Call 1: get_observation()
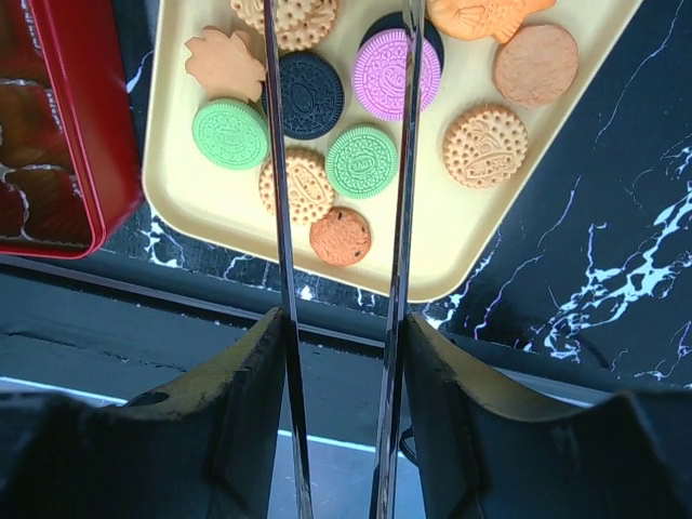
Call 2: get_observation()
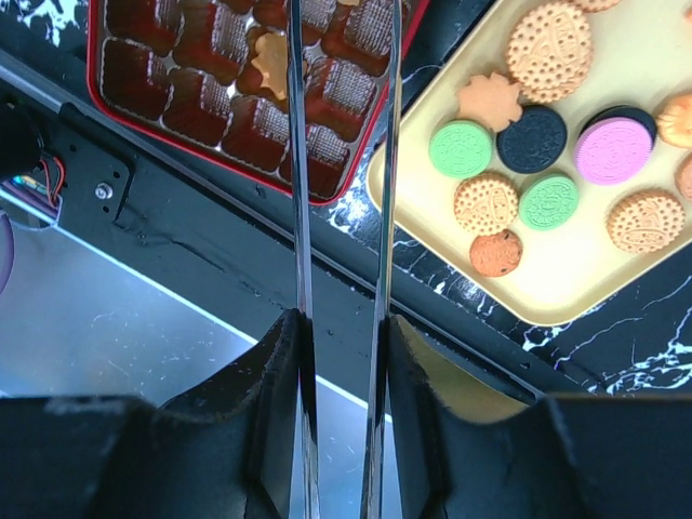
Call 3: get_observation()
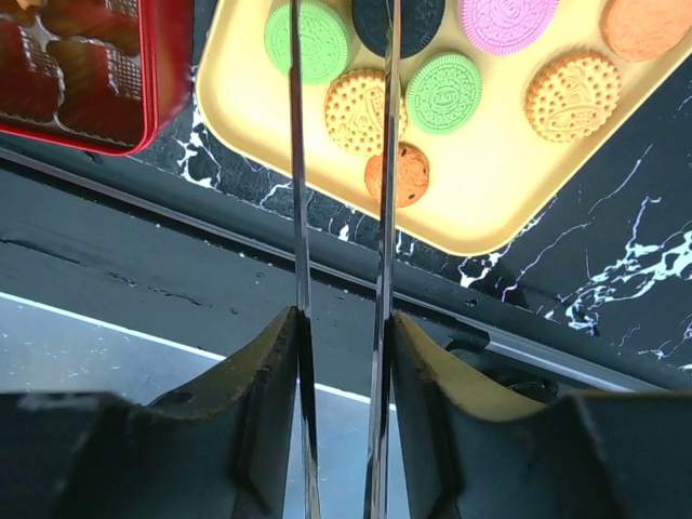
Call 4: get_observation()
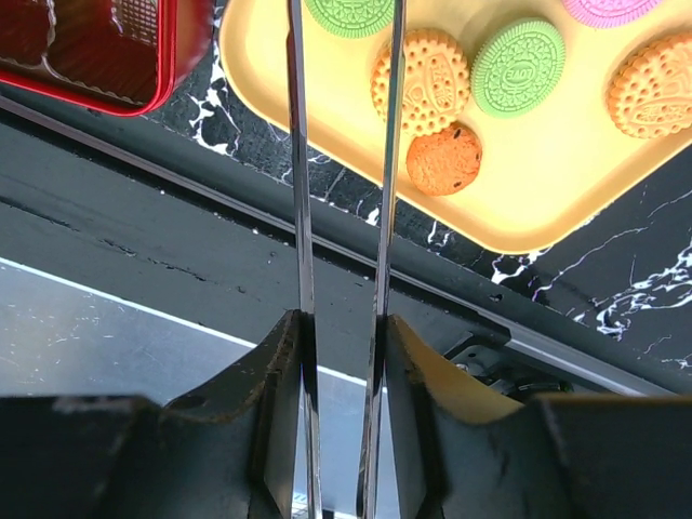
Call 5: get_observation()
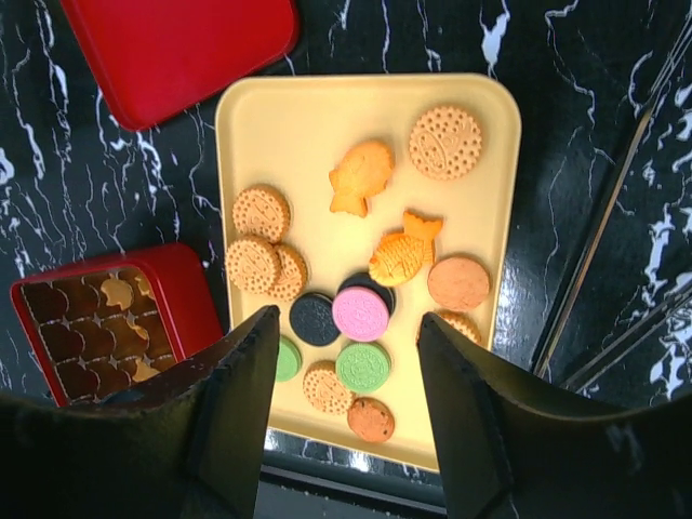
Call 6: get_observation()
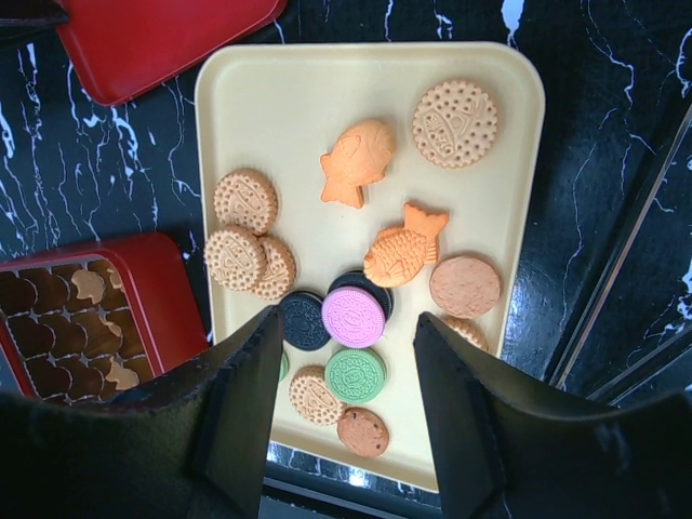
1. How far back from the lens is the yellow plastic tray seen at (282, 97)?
About 27.6 centimeters from the camera.
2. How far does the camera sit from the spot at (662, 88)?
Estimated at 21.0 centimeters.
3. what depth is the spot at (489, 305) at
Its depth is about 26.3 centimeters.
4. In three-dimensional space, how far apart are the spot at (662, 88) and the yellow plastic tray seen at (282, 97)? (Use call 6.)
I'd say 21.2 centimeters.
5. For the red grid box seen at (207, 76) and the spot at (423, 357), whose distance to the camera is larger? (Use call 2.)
That would be the red grid box seen at (207, 76).
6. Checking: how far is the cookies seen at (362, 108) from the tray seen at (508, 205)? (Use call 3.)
Around 12.1 centimeters, point to point.
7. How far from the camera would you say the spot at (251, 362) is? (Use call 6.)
About 10.7 centimeters from the camera.
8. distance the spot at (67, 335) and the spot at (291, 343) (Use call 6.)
Roughly 21.2 centimeters.
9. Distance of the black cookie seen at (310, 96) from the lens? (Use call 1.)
The depth is 22.8 centimeters.
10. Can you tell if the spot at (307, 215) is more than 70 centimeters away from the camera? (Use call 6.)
no
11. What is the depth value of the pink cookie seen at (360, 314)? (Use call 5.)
The pink cookie seen at (360, 314) sits about 32.4 centimeters away.
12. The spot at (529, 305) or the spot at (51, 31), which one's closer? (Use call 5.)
That's the spot at (529, 305).
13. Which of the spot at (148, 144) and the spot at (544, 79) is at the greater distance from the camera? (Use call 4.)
The spot at (148, 144) is farther.
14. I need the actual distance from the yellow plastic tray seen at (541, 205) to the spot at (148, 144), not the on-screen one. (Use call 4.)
Best guess: 24.0 centimeters.
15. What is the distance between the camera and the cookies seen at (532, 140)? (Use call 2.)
The camera is 28.6 centimeters from the cookies seen at (532, 140).
